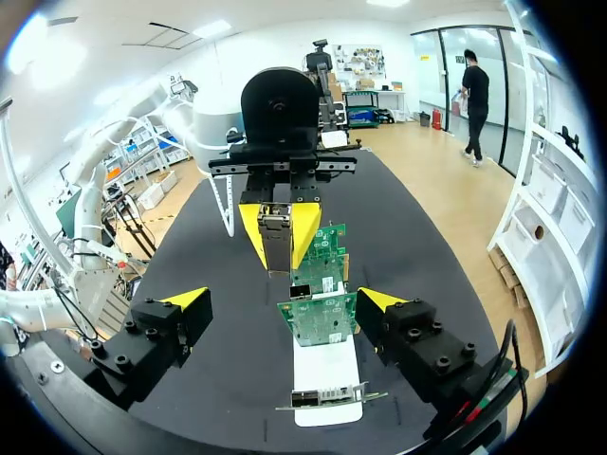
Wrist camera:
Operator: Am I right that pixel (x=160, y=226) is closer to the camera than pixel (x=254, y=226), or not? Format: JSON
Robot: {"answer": false}
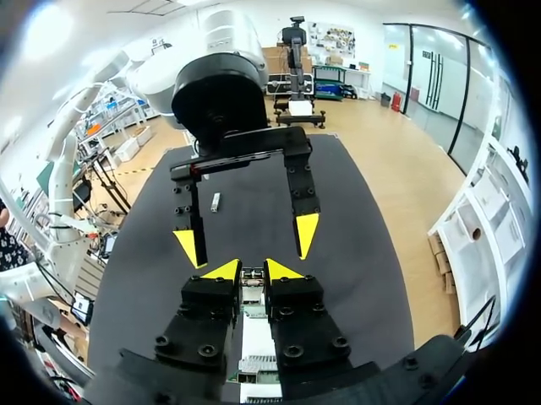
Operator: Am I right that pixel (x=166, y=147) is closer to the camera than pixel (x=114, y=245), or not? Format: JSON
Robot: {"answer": false}
